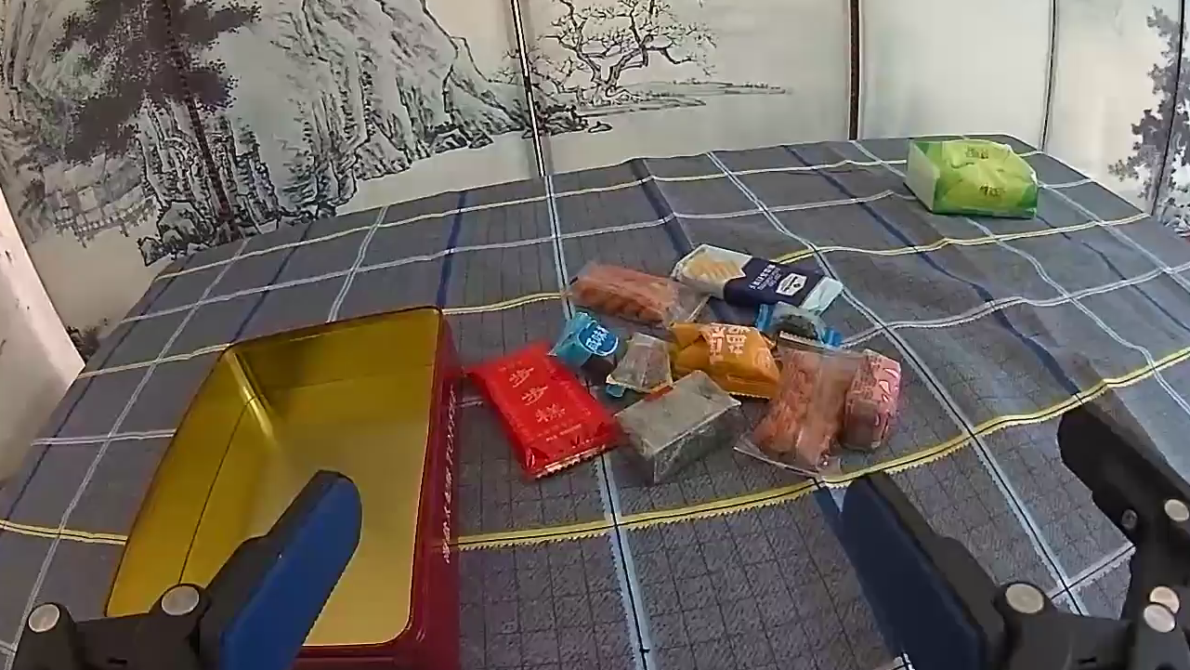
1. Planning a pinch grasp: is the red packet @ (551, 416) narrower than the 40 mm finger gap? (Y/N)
N
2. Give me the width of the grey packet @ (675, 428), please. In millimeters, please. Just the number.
41
